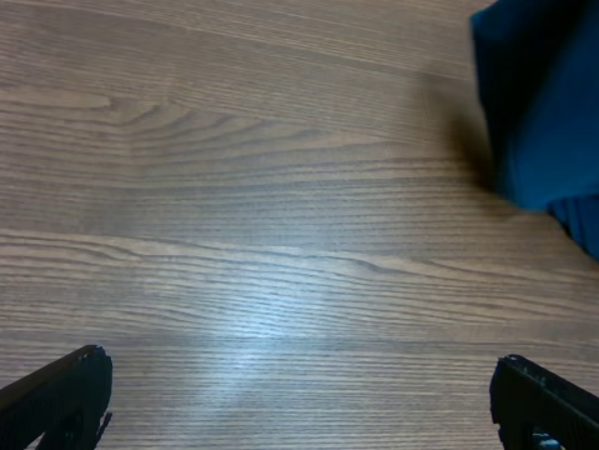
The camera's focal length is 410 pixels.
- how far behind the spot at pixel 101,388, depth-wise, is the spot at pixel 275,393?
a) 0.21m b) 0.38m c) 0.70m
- a
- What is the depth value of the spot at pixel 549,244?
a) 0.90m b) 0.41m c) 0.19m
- b
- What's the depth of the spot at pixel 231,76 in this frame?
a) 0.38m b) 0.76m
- a
